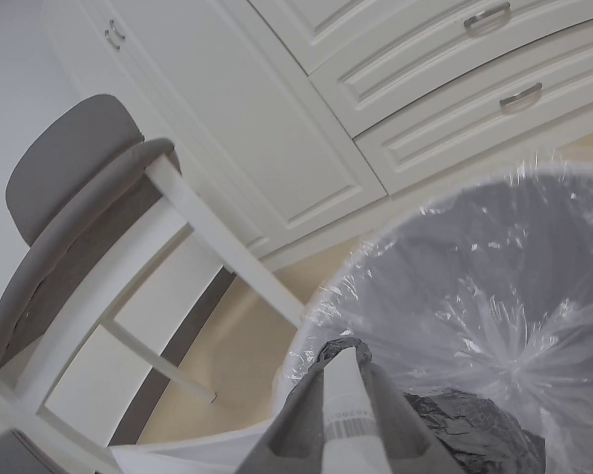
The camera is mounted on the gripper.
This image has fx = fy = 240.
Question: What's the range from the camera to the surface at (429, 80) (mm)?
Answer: 407 millimeters

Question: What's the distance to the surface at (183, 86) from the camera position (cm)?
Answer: 63.7 centimeters

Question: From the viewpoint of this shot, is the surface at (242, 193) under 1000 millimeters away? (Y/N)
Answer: Y

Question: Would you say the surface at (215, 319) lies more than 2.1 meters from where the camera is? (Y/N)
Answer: N

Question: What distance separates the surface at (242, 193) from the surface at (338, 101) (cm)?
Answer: 43.1 centimeters

